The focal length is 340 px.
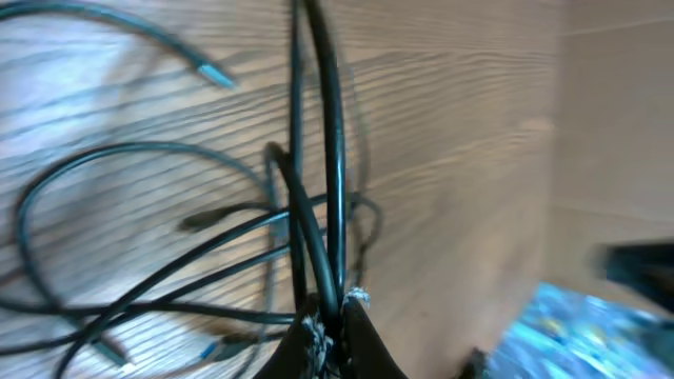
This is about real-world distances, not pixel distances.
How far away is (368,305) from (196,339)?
181mm

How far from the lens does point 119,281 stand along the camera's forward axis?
0.189 meters

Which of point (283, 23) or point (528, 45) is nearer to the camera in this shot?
point (283, 23)

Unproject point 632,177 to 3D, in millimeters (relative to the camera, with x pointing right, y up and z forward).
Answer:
(608, 27, 699)

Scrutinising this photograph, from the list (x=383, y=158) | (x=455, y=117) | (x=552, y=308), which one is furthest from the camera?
(x=552, y=308)

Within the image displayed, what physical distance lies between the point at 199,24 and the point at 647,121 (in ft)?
2.719

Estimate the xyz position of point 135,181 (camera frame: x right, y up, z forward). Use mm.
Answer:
(-112, 5, 188)

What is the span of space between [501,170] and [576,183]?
0.330m

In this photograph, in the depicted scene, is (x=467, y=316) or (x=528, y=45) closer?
(x=467, y=316)

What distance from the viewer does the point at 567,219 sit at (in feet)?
2.620

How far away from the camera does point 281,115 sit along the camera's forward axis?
249mm

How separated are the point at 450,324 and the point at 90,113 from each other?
1.658 ft

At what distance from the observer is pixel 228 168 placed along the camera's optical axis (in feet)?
0.740

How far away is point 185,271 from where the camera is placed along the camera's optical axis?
21.4 centimetres

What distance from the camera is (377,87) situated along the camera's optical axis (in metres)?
0.321

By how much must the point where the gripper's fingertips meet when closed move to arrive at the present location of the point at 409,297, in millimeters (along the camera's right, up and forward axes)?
(87, -96, 317)

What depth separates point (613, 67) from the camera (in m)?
0.675

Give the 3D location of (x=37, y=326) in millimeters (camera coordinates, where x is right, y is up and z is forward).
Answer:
(-147, -67, 166)

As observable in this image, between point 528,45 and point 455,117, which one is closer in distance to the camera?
point 455,117

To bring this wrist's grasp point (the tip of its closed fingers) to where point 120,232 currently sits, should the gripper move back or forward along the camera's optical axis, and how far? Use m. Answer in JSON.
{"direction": "forward", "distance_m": 0.091}

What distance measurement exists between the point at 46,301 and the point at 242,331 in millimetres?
121

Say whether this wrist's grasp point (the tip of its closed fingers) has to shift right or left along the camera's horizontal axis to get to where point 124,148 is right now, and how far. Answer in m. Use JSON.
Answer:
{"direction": "left", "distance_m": 0.113}

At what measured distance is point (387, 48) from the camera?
323 millimetres

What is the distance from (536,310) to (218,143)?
1004 millimetres

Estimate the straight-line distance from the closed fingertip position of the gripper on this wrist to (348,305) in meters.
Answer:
0.014

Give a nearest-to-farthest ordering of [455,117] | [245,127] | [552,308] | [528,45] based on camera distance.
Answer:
[245,127] < [455,117] < [528,45] < [552,308]

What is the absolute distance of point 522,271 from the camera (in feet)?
2.405
